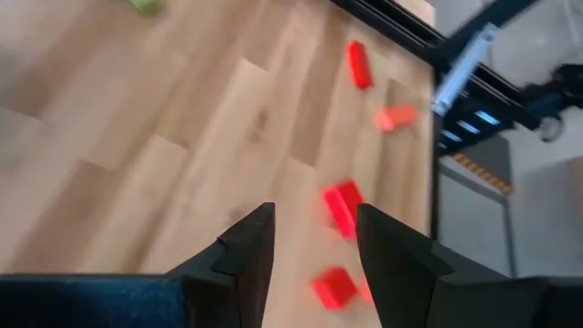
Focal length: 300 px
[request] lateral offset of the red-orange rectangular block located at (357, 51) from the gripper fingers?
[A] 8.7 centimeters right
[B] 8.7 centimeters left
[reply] [A]
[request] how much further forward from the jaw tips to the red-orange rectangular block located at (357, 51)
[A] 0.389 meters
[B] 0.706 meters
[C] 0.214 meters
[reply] [A]
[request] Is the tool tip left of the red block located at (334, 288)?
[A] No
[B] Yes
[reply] [B]
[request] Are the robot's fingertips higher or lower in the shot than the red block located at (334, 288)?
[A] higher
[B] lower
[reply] [A]
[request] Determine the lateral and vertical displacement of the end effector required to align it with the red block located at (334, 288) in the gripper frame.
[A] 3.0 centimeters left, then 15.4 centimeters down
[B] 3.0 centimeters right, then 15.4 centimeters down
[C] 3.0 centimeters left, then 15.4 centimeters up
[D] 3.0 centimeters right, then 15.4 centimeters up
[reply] [B]
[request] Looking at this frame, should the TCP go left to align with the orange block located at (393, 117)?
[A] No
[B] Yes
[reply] [A]
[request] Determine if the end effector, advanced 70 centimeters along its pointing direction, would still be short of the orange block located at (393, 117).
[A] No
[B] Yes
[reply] [A]
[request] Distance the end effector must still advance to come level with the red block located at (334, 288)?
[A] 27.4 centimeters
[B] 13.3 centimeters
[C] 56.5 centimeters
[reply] [B]
